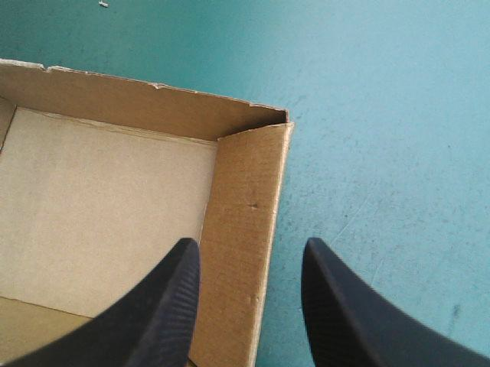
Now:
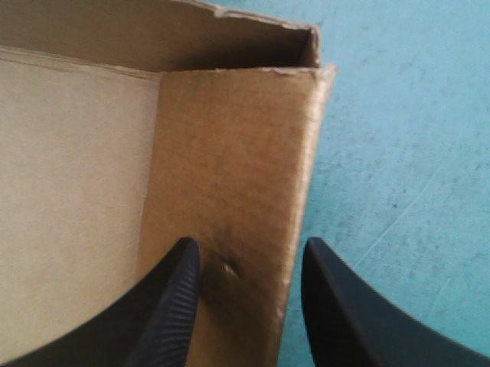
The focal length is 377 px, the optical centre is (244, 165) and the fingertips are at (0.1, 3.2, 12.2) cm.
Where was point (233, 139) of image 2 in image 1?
[249, 165]
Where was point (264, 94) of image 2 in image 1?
[265, 137]
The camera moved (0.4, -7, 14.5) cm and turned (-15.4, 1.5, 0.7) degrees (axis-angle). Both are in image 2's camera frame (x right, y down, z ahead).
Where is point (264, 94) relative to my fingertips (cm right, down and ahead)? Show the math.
In image 1: (265, 137)
Lens distortion: small
Without the rotation = (265, 137) rotated by (15.4, -1.5, -0.7) degrees = (255, 30)
Disparity in y = 30 − 94 = -64 px
Pixels from centre = 30 − 165 = -135 px
Depth = (focal length × move down − pixels from centre × move ahead) ÷ disparity = (377 × (-7) − (-135) × 14.5) ÷ (-64) = (-2639 − (-1957.5)) ÷ (-64) = -681.5 ÷ (-64) = 10.6 cm
Right of the camera = (x − centre x) × depth ÷ focal length = (264 − 244) × 10.6 ÷ 377 = 0.6 cm
Down from the camera = (y − centre y) × depth ÷ focal length = (94 − 165) × 10.6 ÷ 377 = -2.0 cm
Offset = (right, down, depth) − fingertips = (0.6, -2.0, 10.6) − (0.1, 3.2, 12.2) = (0.5, -5.2, -1.6) cm
Between the fingers? no
